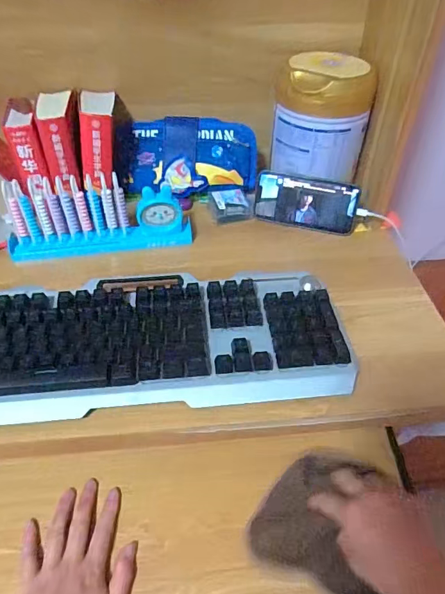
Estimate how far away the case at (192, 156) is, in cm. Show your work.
Edges: (132, 156), (257, 156)
True span across the line of sight ≈ 19.4 cm
Apparent span = 257 - 132 = 125 px
Focal length ≈ 430 px
Depth = focal length × true span / apparent span = 430 × 19.4 / 125 = 66.7 cm
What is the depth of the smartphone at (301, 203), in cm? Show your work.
Edges: (256, 193), (356, 212)
True span across the line of sight ≈ 14.9 cm
Apparent span = √((356 - 256)² + (212 - 193)²) = 102 px
Depth = focal length × true span / apparent span = 430 × 14.9 / 102 = 62.8 cm
